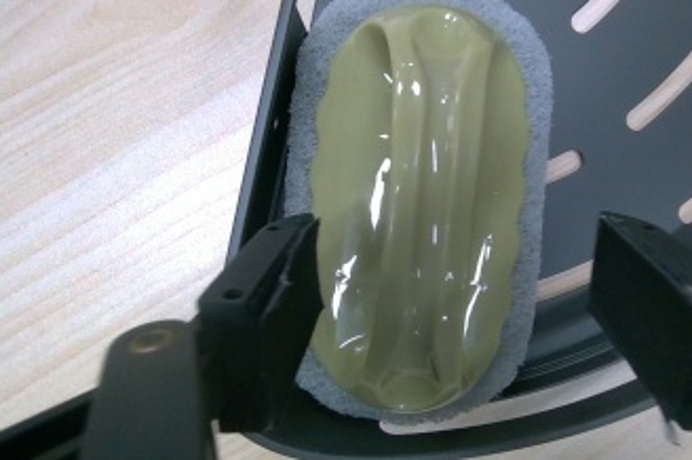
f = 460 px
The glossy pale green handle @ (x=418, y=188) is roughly 58 mm across.
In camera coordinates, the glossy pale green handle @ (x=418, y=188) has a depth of 102 mm.
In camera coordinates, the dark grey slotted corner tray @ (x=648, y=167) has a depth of 169 mm.
